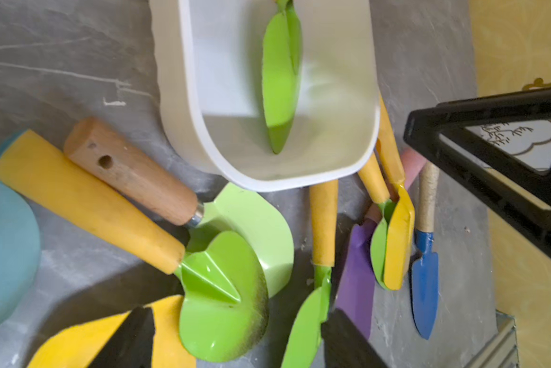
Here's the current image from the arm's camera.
Q1. Where the yellow shovel at pixel x=60, y=361 is the reference, is the white storage box at pixel x=212, y=5 right or left of it in the photo?
A1. Right

Q2. Would carrying the yellow shovel at pixel x=60, y=361 to the white storage box at pixel x=212, y=5 move it farther from the camera or closer to the camera?
A2. Farther

Q3. Ignoring left and right, is the white storage box at pixel x=212, y=5 up or down from the yellow shovel at pixel x=60, y=361 in the picture?
A3. Up

